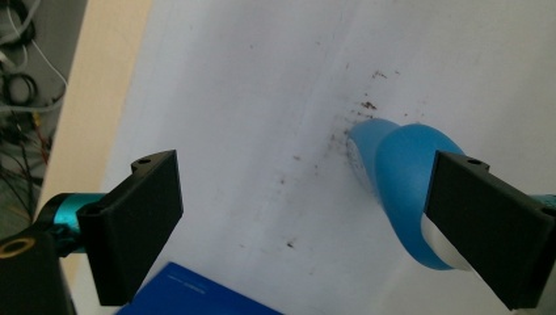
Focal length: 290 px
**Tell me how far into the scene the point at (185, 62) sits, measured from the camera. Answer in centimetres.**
31.2 cm

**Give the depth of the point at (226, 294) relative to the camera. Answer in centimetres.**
33.3 cm

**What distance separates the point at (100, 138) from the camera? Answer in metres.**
0.337 m

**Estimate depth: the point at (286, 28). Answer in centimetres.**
29.6 cm

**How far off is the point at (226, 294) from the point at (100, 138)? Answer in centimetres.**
23.8 cm

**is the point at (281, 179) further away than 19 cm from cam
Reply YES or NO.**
YES

